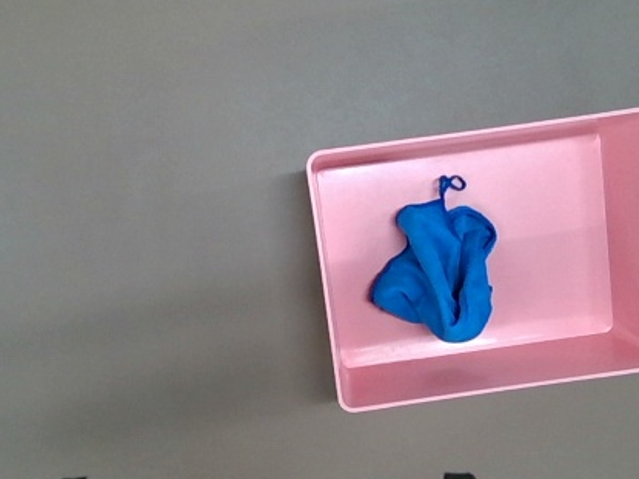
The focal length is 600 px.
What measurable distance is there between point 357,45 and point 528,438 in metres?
0.462

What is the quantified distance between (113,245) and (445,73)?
38.8cm

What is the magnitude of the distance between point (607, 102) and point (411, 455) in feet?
1.406

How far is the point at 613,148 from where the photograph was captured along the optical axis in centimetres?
60.6

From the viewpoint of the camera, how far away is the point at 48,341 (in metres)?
0.631

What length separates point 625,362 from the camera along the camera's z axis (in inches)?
22.71

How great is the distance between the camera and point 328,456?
652 millimetres

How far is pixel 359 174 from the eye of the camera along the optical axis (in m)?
0.623

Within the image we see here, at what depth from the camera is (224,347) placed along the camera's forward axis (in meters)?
0.637

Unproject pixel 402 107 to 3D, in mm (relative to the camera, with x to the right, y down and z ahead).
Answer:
(85, -135, 619)

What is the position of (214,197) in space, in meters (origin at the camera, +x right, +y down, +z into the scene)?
(-0.109, -0.043, 0.622)

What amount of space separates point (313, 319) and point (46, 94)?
0.360 meters

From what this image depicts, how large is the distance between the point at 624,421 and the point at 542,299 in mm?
171

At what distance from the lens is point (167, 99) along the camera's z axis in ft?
2.005

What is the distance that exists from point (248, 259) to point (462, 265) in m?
0.220

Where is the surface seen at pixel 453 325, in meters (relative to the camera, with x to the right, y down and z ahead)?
(0.126, 0.082, 0.562)

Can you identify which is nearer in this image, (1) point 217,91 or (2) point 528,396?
(1) point 217,91

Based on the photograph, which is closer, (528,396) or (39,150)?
(39,150)

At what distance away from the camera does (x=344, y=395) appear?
0.561m

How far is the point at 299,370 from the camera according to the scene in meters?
0.642
